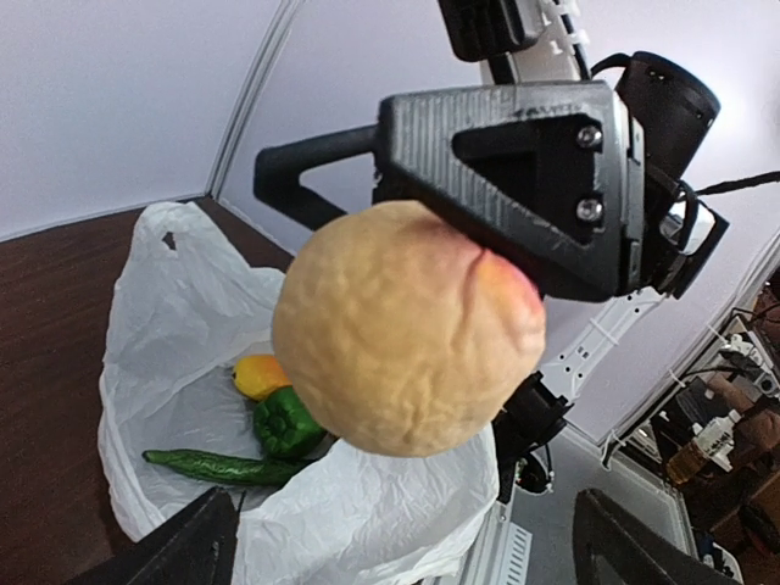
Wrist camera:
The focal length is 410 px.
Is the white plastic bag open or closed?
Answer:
It is open.
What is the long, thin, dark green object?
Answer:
It looks like a cucumber.
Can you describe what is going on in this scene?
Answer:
A black robot gripper is holding up a round, peach-coloured fruit close to the camera. Behind it, a white plastic bag with some produce inside sits on a dark brown wooden surface. Pale walls stand behind the table, and there is some clutter off to the right.
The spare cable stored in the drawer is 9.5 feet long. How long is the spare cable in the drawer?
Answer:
9.5 feet
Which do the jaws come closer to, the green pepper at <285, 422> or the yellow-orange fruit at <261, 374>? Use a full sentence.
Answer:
Weighing the green pepper at <285, 422> against the yellow-orange fruit at <261, 374>, the one closer to the hand is the green pepper.
